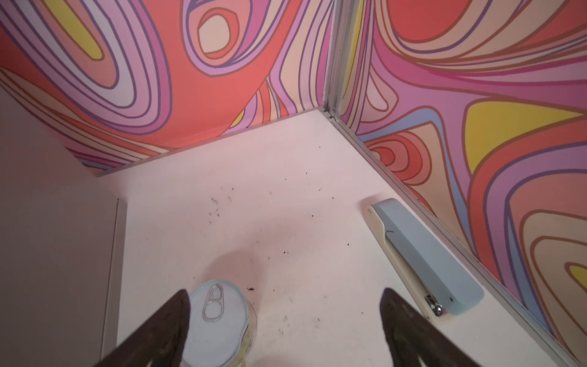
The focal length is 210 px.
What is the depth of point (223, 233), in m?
0.332
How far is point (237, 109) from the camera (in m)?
0.486
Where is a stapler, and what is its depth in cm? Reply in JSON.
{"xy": [445, 291], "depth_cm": 21.7}
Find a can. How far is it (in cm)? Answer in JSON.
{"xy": [223, 317], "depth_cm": 20.9}
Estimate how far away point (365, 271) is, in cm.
28.7
